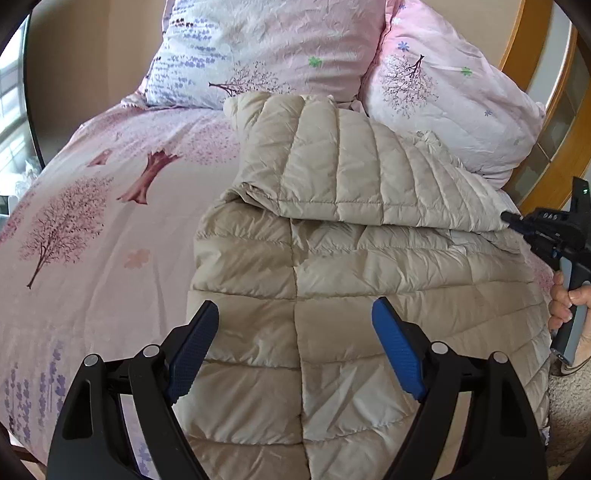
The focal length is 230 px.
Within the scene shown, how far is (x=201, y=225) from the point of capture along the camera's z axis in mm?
161

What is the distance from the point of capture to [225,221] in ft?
0.55

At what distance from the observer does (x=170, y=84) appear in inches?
11.74

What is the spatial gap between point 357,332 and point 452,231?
0.653 ft

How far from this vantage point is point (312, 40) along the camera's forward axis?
287mm

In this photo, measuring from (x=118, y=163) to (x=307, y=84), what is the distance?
309 millimetres

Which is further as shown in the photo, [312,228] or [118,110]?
[118,110]

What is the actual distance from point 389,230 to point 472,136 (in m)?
0.41

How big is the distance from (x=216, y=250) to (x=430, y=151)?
1.388ft

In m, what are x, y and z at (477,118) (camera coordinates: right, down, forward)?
(0.391, -0.262, 0.339)

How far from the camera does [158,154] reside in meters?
0.24

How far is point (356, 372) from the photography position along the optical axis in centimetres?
12.0

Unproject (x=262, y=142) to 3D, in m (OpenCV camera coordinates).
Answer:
(-0.031, -0.092, 0.207)

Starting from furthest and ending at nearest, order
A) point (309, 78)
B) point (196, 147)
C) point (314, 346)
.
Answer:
point (309, 78) → point (196, 147) → point (314, 346)

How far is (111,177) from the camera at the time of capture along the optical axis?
20.0cm

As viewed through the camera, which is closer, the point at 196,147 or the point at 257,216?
the point at 257,216

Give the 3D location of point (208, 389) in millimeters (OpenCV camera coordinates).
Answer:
(-44, 75, 95)

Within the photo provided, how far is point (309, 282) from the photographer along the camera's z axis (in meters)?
0.16

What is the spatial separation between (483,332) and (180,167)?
356 mm

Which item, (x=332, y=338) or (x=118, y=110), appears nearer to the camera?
(x=332, y=338)

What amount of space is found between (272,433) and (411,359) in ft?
0.26

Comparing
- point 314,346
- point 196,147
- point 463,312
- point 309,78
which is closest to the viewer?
point 314,346

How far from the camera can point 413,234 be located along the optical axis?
0.22m
